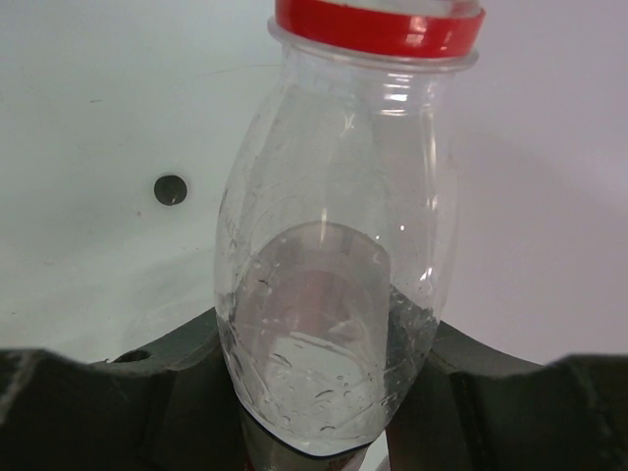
what is distance between pixel (35, 21) and pixel (194, 62)
In centimetres, please.
Answer: Around 14.2 cm
Give me the depth of pixel (548, 340). In centimetres, please.
Answer: Around 61.4 cm
depth of pixel (35, 21)
In centimetres, please.
Answer: Around 30.3 cm
What distance is pixel (592, 63) from the camera at, in centimetres?
Answer: Around 48.6 cm
How far is pixel (194, 62) from where the picture was taken, in centimetres?
Answer: Around 41.0 cm
Need depth of pixel (126, 133) from the camera. In centimetres, please.
Answer: Around 35.5 cm
Given 40 cm, is pixel (501, 83) nearer the camera than that?
Answer: No
Estimate, in the real 3D scene, the distance from pixel (501, 83) to pixel (126, 133). In centimetres, please.
Answer: Around 50.5 cm
